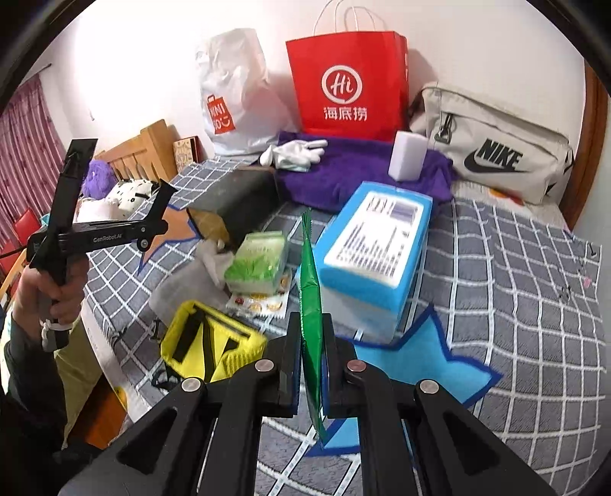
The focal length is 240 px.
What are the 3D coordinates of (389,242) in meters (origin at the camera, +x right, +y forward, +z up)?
(0.069, 0.196, 0.015)

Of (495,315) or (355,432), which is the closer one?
(355,432)

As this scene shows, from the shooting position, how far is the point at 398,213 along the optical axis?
0.723ft

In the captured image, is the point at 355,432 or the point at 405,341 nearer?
the point at 355,432

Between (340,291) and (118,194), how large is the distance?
1.628 m

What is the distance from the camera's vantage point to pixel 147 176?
3.410 ft

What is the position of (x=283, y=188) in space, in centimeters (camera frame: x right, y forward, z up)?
(-4.0, 34.1, 10.6)

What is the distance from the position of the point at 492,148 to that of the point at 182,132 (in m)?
1.081

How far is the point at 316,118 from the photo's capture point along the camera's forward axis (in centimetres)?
45.2

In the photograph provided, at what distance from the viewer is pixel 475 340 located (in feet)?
0.541

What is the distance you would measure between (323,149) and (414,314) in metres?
0.358

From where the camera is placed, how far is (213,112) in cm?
44.4

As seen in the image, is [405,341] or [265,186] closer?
[405,341]

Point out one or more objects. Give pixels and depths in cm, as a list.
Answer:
- red paper bag [343, 84]: 36.4 cm
- Nike bag [496, 152]: 28.7 cm
- green wipes pack [259, 259]: 24.1 cm
- yellow pouch [206, 343]: 19.4 cm
- blue tissue pack [374, 244]: 19.7 cm
- green snack packet [311, 290]: 11.2 cm

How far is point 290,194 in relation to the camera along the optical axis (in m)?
0.341

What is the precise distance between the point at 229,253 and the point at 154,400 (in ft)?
0.602

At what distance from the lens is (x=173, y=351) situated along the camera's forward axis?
188 millimetres

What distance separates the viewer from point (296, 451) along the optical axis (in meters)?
0.136
